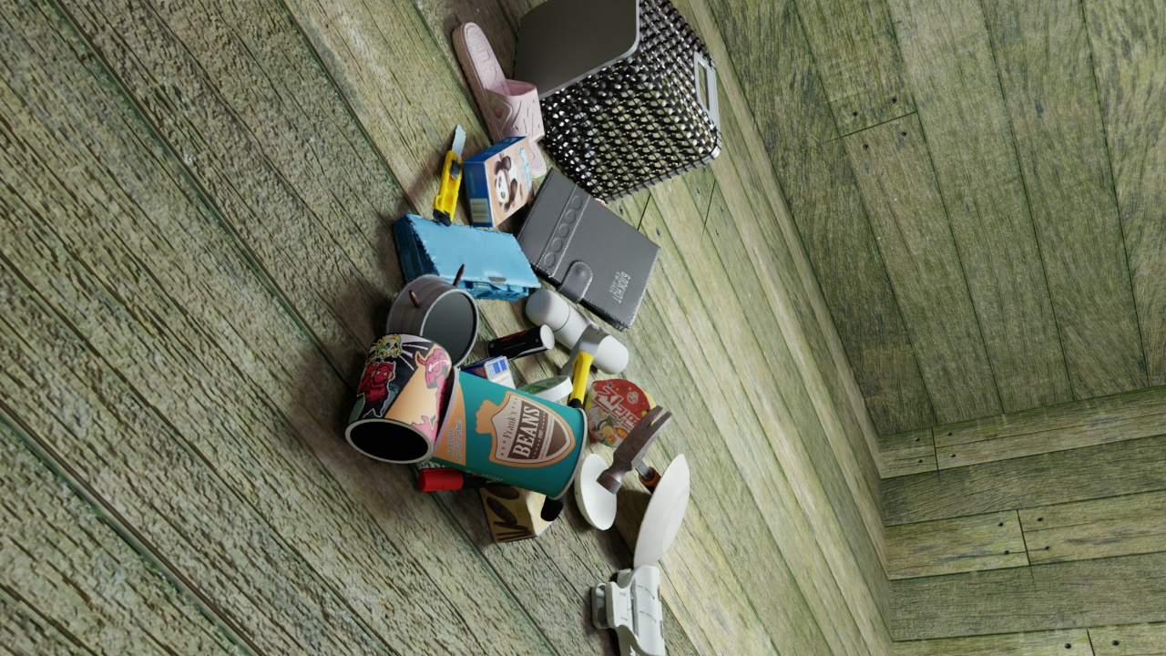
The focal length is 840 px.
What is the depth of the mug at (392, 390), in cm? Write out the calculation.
Edge pixels: (417, 336), (384, 461)
True size across the view ≈ 12.7 cm
Size in the image = √((417 - 384)² + (461 - 336)²) = 129 px
Distance from the camera = focal length · true size / size in the image = 840 · 12.7 / 129 = 82.7 cm
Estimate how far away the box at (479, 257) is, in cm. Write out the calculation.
Edge pixels: (396, 248), (537, 276)
True size across the view ≈ 17.4 cm
Size in the image = √((537 - 396)² + (276 - 248)²) = 144 px
Distance from the camera = focal length · true size / size in the image = 840 · 17.4 / 144 = 101.5 cm
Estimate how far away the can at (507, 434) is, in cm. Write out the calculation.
Edge pixels: (442, 420), (581, 461)
True size across the view ≈ 14.9 cm
Size in the image = √((581 - 442)² + (461 - 420)²) = 145 px
Distance from the camera = focal length · true size / size in the image = 840 · 14.9 / 145 = 86.3 cm
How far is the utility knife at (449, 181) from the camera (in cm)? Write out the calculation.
Edge pixels: (460, 126), (441, 223)
True size across the view ≈ 12.2 cm
Size in the image = √((460 - 441)² + (223 - 126)²) = 99 px
Distance from the camera = focal length · true size / size in the image = 840 · 12.2 / 99 = 103.5 cm
